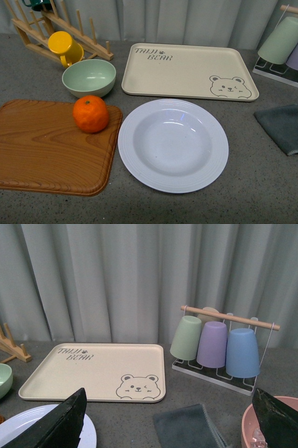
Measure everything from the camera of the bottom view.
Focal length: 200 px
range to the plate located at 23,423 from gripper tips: 0.43 meters
